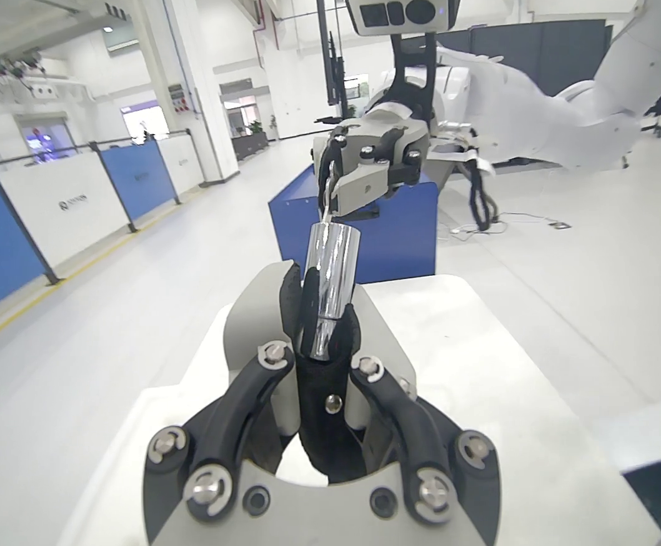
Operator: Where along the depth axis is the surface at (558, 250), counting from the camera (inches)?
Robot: Estimated at 79.8 in.
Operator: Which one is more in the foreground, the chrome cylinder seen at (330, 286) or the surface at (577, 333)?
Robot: The chrome cylinder seen at (330, 286), it seems.
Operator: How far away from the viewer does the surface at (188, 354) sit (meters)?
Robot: About 1.571 m from the camera.
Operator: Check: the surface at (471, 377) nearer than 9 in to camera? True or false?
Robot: false
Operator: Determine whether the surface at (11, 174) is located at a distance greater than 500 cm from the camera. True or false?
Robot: false
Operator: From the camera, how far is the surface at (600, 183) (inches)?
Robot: That's 121.3 in.
